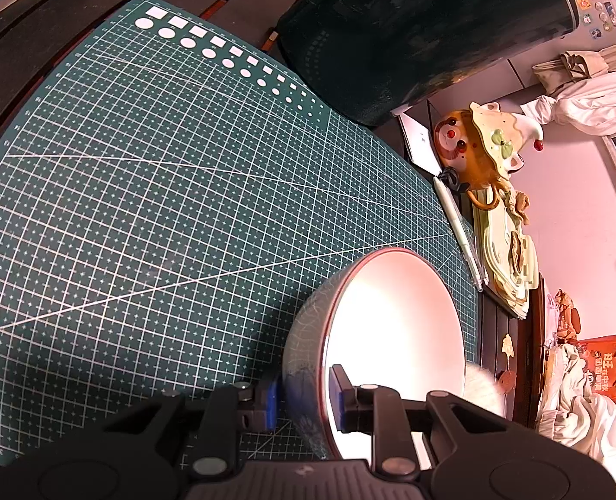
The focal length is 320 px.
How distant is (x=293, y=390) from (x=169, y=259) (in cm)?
7.7

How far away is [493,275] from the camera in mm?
342

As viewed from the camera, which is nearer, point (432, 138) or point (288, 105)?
point (288, 105)

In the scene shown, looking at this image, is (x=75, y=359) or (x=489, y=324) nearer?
(x=75, y=359)

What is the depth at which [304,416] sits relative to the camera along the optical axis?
4.29 inches

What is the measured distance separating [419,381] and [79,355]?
0.184 metres

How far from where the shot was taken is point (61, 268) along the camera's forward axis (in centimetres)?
10.1

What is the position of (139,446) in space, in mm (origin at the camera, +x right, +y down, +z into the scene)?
(-38, 43, 55)

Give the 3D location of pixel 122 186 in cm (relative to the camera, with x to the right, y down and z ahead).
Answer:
(-8.3, -3.1, 12.7)

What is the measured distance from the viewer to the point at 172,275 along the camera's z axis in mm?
132

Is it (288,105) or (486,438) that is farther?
(288,105)

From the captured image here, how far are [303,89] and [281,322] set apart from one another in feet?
0.575

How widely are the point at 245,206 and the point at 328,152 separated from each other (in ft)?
0.285

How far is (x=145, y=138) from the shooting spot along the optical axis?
13.9cm

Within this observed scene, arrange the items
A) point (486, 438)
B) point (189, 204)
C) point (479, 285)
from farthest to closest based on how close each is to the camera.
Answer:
1. point (479, 285)
2. point (189, 204)
3. point (486, 438)

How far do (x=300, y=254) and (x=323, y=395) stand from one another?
0.091m

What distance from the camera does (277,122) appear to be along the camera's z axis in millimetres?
198

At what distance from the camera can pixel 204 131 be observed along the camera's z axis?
16.1 cm

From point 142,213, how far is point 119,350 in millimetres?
60

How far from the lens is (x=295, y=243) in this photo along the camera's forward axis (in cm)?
18.0

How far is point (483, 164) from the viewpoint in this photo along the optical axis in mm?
309

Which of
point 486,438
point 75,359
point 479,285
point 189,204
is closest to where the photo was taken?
point 486,438

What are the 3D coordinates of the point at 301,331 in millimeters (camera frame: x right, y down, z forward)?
(-3, 33, 127)
